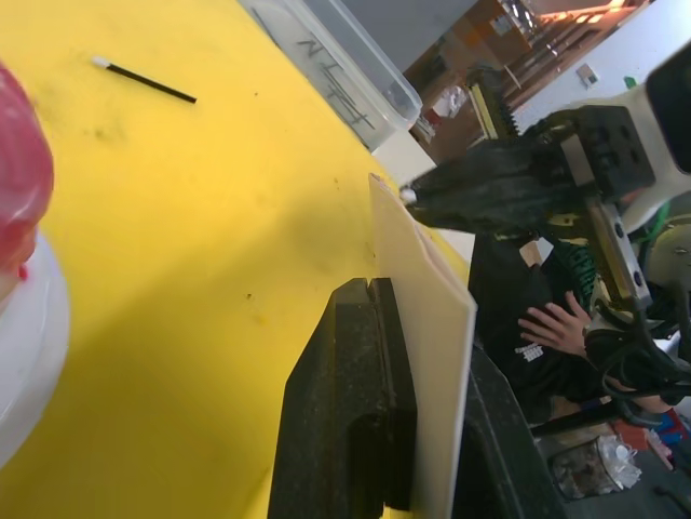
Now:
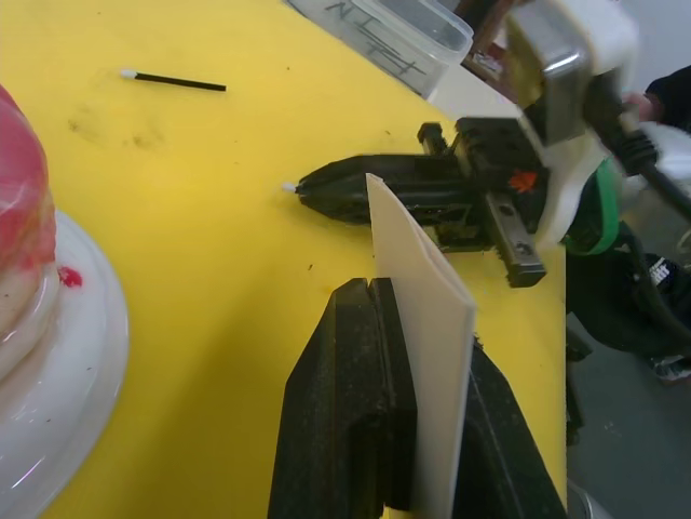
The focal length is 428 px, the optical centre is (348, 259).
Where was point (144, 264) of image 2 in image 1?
[88, 265]
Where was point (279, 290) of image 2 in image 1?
[216, 314]
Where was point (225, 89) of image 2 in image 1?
[194, 101]
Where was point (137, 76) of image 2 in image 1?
[109, 66]
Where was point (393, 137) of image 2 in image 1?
[339, 186]
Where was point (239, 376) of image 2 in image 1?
[167, 395]
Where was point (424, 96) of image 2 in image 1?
[370, 150]
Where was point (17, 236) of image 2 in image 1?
[16, 239]
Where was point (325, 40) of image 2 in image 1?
[292, 74]
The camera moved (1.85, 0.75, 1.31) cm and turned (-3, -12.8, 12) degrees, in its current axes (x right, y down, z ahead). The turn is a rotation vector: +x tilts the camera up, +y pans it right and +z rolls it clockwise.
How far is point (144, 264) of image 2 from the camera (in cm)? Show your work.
Same point in image 1: (88, 265)
Lens distortion: small
Without the rotation = (88, 265) rotated by (3, 12.8, -12) degrees = (209, 282)
Parallax in x = 209 - 144 = 65 px
Pixels from centre = 209 - 348 = -139 px
Depth = (focal length * move right - pixels from centre * move ahead) / parallax = (428 * 1.85 - (-139) * 1.31) / 65 = (791.8 - (-182.09)) / 65 = 973.89 / 65 = 15.0 cm
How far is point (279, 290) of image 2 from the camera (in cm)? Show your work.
Same point in image 1: (216, 314)
Lens distortion: small
Without the rotation = (216, 314) rotated by (3, 12.8, -12) degrees = (327, 305)
Parallax in x = 327 - 279 = 48 px
Pixels from centre = 327 - 348 = -21 px
Depth = (focal length * move right - pixels from centre * move ahead) / parallax = (428 * 1.85 - (-21) * 1.31) / 48 = (791.8 - (-27.51)) / 48 = 819.31 / 48 = 17.1 cm
